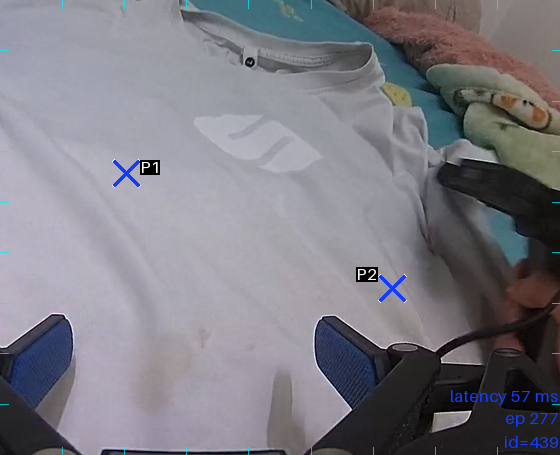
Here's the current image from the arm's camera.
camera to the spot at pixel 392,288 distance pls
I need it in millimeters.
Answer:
Approximately 284mm.
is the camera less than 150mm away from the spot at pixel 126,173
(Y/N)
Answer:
N.
